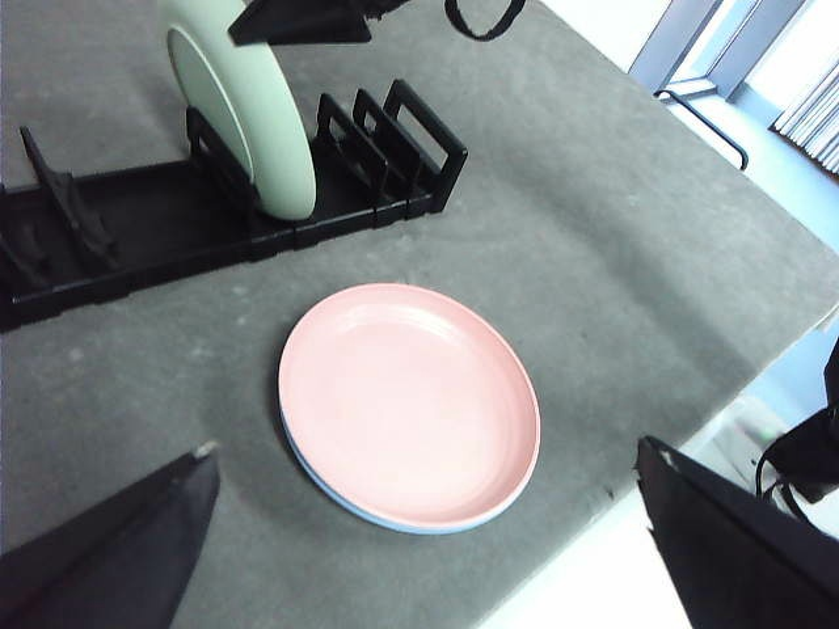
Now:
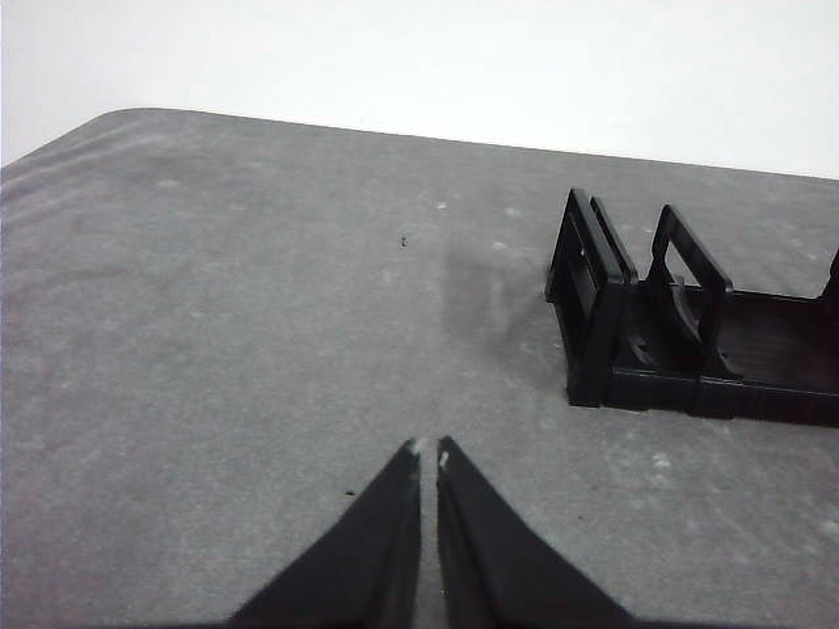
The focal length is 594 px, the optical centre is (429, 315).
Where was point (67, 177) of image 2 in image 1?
out of view
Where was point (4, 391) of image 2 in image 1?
out of view
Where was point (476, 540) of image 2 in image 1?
on the gripper
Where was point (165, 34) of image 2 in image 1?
out of view
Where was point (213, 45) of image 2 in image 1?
out of view
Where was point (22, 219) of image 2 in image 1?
out of view
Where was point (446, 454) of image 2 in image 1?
on the gripper
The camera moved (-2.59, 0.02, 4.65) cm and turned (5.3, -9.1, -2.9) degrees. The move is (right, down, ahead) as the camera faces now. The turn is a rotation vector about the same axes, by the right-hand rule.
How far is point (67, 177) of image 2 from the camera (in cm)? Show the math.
Match in image 1: out of view, so can't triangulate
Estimated depth ≈ 52.2 cm
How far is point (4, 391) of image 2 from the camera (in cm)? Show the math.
Match in image 1: out of view, so can't triangulate
Estimated depth ≈ 29.7 cm
